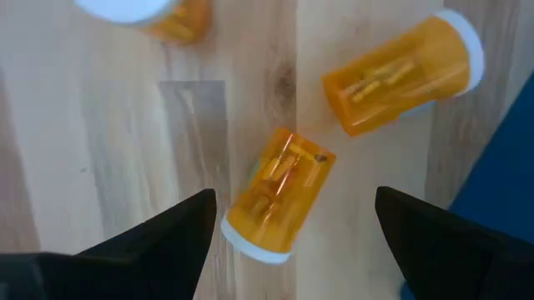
Input: For an arm entering from the right edge of the camera's view, which of the bottle seen at (423, 67) or the white cap seen at (264, 255) is first in line?
Output: the bottle
Input: Counting the white cap seen at (264, 255) and the bottle seen at (423, 67), how many lie further right in the image than the bottle seen at (423, 67): none or one?
Output: none
